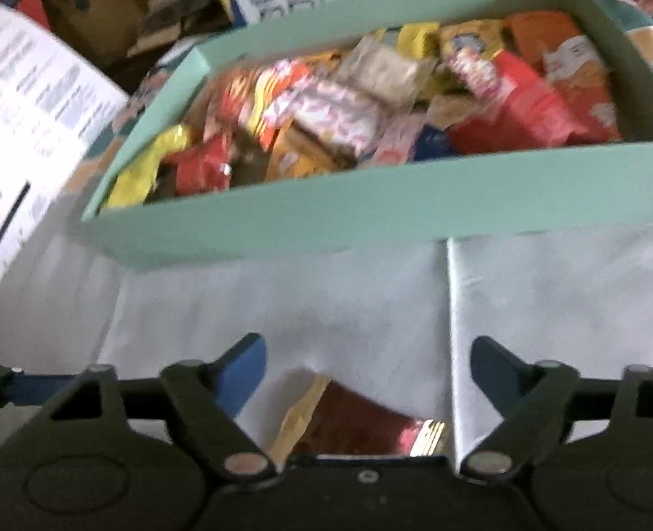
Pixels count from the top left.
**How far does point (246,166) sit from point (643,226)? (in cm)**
27.0 cm

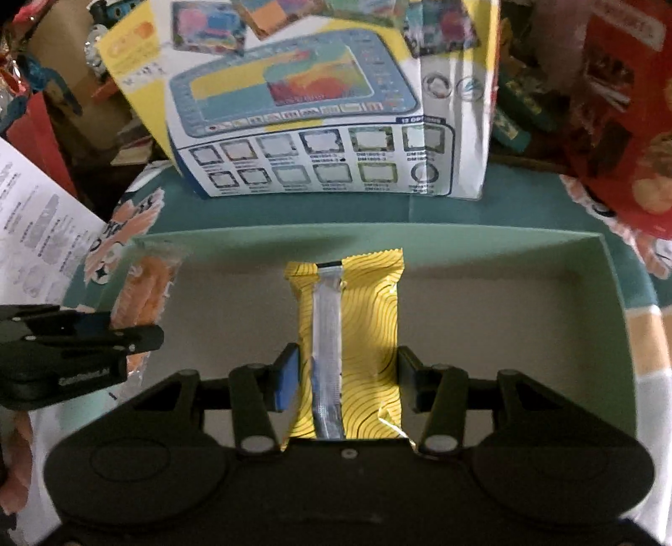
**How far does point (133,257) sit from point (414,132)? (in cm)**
26.9 cm

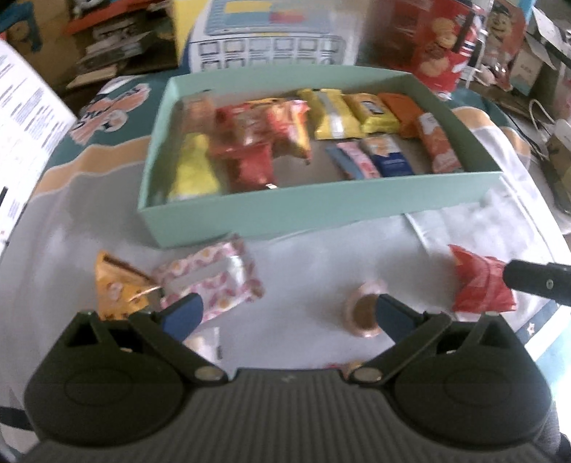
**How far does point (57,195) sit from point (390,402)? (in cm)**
39.0 cm

